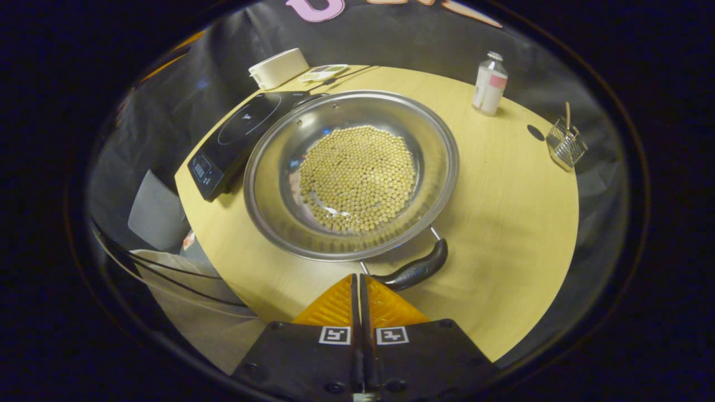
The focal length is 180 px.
Q: What distance is the induction cooktop located at (235, 139) from the camera at in cm?
A: 26.2
Q: camera to the pot located at (279, 168) distance pls
(in cm)
A: 22.8
Q: Between the table located at (502, 223) and the induction cooktop located at (235, 139), how far is it in cm?
A: 46.7
Q: I'd like the distance from the camera to the table located at (502, 223). (in cm)
A: 18.3
